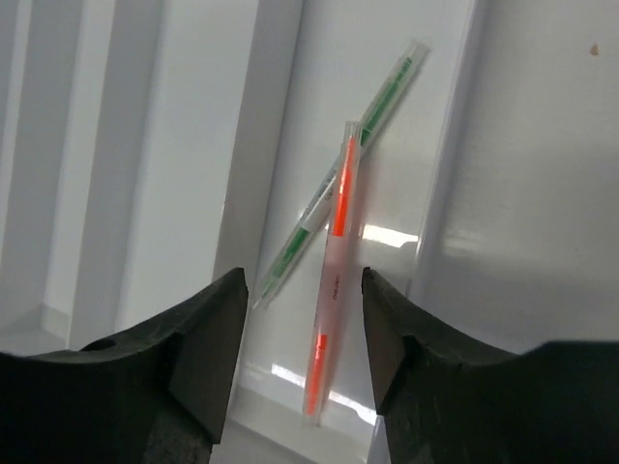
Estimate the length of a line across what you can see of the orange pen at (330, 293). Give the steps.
Physical size ~ 15.0 cm
Edges: (312, 422), (356, 122)
Size in pixels = sqrt((356 - 312)**2 + (422 - 122)**2) = 303 px
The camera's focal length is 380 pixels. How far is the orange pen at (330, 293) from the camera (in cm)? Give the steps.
Distance = focal length * physical size / size in pixels = 380 * 15.0 / 303 = 18.8 cm
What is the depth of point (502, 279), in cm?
16.0
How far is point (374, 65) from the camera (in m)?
0.177
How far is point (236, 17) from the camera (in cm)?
20.8
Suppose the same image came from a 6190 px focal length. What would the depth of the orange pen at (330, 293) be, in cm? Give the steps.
Distance = focal length * physical size / size in pixels = 6190 * 15.0 / 303 = 306.4 cm
